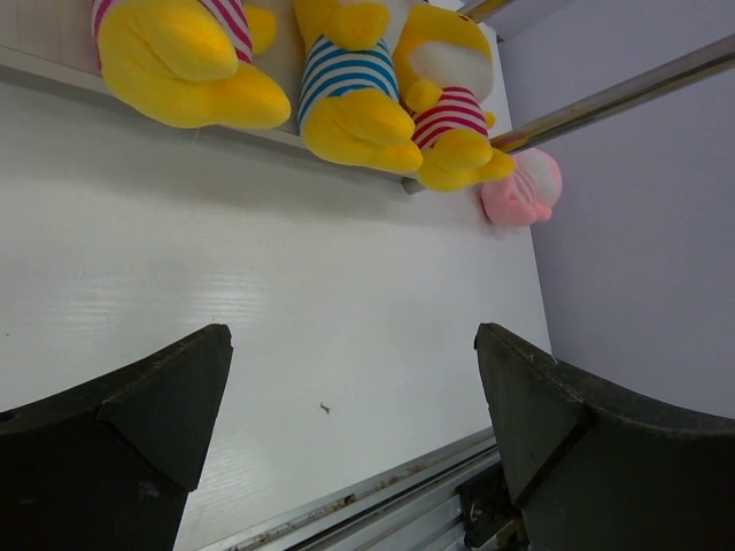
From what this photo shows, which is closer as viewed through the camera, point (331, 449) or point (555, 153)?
point (331, 449)

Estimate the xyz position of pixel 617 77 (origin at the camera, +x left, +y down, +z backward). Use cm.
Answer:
(-42.8, -35.5, -77.2)

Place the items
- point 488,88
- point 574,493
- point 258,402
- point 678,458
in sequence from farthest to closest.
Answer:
point 488,88 > point 258,402 > point 574,493 > point 678,458

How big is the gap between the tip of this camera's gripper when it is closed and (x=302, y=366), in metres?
0.245

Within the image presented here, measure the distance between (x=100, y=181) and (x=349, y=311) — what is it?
233mm

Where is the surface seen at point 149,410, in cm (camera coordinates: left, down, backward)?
(4.7, 2.7, -9.5)

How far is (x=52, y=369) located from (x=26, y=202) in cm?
9.7

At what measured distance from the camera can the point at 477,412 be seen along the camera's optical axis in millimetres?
566

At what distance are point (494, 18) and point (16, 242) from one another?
89.1 centimetres

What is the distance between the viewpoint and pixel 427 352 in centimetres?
51.5

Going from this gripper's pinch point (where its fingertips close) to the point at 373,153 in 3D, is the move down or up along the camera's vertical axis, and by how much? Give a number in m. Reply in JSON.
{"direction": "up", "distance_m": 0.110}

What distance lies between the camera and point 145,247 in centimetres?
30.4

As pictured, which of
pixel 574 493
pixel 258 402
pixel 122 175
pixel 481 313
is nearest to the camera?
pixel 574 493

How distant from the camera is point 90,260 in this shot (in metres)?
0.277

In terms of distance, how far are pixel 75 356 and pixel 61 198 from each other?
0.097 meters

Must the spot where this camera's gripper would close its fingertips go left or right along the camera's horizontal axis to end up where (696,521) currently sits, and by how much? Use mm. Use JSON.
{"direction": "right", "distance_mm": 46}

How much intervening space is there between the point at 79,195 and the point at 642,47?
2.831 ft

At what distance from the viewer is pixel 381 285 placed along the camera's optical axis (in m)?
0.479

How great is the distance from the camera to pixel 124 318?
285 mm

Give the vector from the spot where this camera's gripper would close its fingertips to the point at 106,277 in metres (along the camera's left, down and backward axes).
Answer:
(0.161, -0.019, -0.132)

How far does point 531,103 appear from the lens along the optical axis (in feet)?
2.866

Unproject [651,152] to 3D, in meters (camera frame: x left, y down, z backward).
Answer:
(-0.463, -0.214, -0.733)

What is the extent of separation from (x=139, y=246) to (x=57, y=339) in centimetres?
7.6

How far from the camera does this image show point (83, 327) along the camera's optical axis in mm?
267

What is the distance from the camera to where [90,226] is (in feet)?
0.920

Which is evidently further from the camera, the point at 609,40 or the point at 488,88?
the point at 609,40

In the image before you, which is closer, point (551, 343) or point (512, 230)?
point (512, 230)
